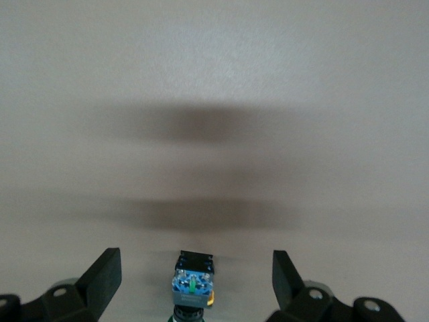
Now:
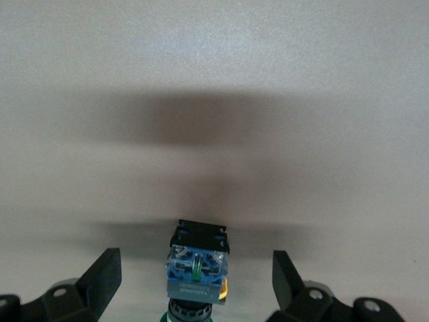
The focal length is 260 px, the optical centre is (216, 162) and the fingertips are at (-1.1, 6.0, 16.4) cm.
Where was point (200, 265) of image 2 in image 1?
[194, 282]
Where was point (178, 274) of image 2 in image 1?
[180, 288]
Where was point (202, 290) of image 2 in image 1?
[196, 298]
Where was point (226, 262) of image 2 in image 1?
[212, 280]
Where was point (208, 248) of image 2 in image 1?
[200, 271]
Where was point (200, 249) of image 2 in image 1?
[194, 271]
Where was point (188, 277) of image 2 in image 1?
[186, 290]
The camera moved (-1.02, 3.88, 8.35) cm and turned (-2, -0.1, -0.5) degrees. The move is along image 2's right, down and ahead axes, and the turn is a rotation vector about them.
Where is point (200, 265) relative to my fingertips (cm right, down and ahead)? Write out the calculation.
In image 1: (194, 282)
Lens distortion: small
With the camera's turn undone = (194, 282) rotated by (2, 0.1, 0.5) degrees = (194, 271)
Parallax in x = 194 - 200 = -6 px, too small to triangulate
Estimated depth ≈ 14.9 cm
Right of the camera = (x - centre x) · depth / focal length = (200 - 216) · 14.9 / 260 = -0.9 cm
Down from the camera = (y - centre y) · depth / focal length = (265 - 162) · 14.9 / 260 = 5.9 cm
Offset = (right, down, depth) - fingertips = (-0.9, 5.9, 14.9) - (-1.1, 6.0, 16.4) = (0.2, -0.1, -1.5) cm
Would the fingertips close on that exact spot? yes
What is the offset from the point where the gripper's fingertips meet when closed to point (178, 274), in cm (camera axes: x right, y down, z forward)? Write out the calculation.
In image 1: (180, 288)
Lens distortion: small
With the camera's turn undone = (180, 288) rotated by (2, 0.1, 0.5) degrees = (180, 277)
Parallax in y = 277 - 274 = 3 px, too small to triangulate
Estimated depth ≈ 15.0 cm
Right of the camera = (x - centre x) · depth / focal length = (178 - 216) · 15.0 / 260 = -2.2 cm
Down from the camera = (y - centre y) · depth / focal length = (274 - 162) · 15.0 / 260 = 6.5 cm
Offset = (right, down, depth) - fingertips = (-2.2, 6.5, 15.0) - (-1.1, 6.0, 16.4) = (-1.1, 0.5, -1.4) cm
Would the fingertips close on that exact spot? yes
